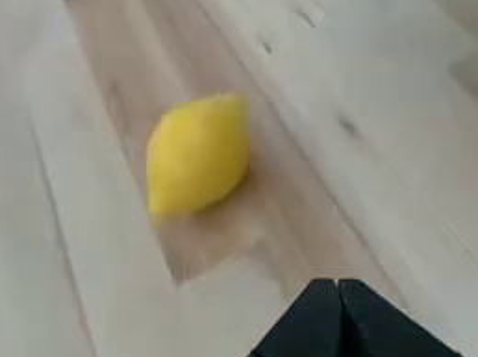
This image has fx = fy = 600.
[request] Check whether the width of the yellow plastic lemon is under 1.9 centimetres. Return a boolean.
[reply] False
